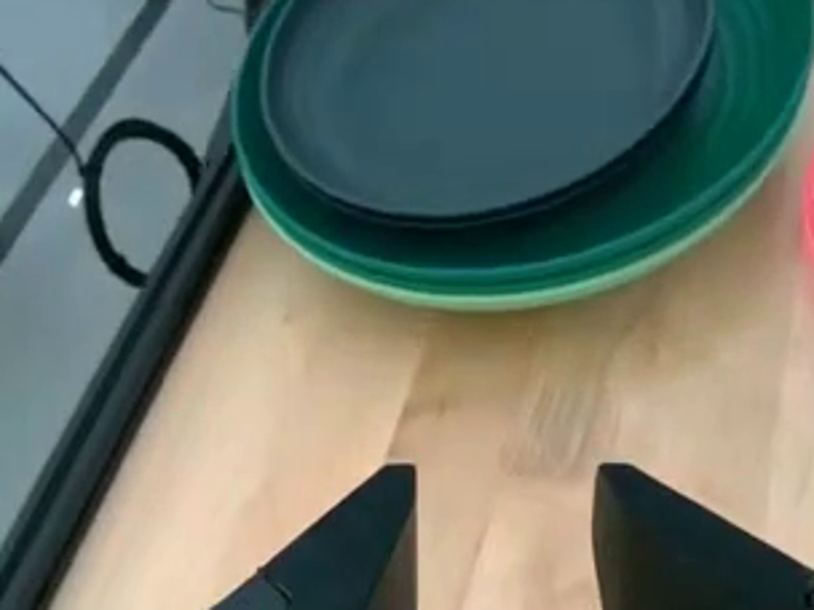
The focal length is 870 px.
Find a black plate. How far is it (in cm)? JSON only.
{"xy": [494, 36], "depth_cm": 39.0}
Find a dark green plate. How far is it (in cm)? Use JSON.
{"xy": [609, 226], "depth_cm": 32.9}
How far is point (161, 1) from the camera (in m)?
2.199
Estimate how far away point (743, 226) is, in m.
0.374
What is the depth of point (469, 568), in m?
0.322
